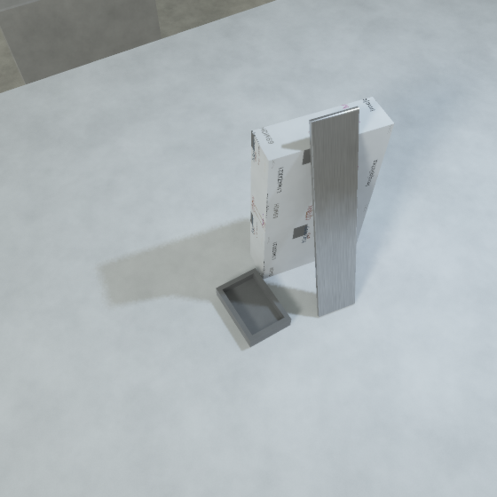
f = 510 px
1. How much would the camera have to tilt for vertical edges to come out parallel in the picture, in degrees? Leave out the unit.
56
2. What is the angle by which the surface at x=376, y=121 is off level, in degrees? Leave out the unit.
0
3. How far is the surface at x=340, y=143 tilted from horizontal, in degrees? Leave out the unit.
72
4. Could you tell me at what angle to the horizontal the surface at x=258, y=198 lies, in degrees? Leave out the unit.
90
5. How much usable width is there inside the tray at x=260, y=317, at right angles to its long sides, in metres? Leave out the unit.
0.038
